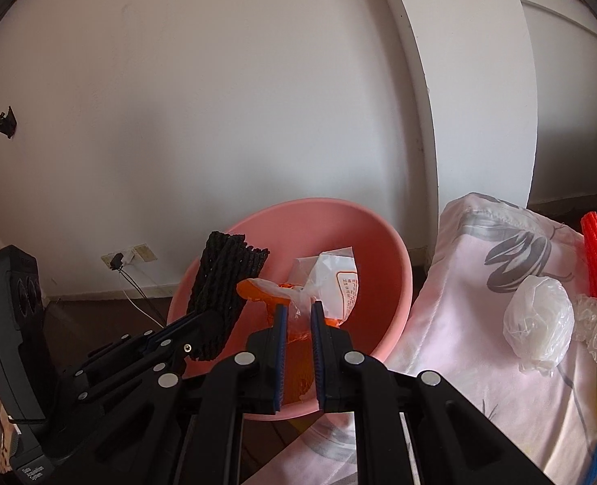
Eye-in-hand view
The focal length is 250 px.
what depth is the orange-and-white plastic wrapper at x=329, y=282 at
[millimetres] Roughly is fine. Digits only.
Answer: 135
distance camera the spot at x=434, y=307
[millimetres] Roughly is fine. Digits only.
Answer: 160
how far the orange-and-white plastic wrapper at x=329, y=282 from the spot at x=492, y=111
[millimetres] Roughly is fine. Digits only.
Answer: 479
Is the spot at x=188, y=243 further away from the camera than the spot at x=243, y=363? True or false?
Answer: true
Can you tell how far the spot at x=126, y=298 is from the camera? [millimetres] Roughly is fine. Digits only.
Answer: 1171
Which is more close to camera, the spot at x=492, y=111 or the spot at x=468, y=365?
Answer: spot at x=468, y=365
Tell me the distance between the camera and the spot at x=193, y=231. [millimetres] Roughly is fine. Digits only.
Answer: 787
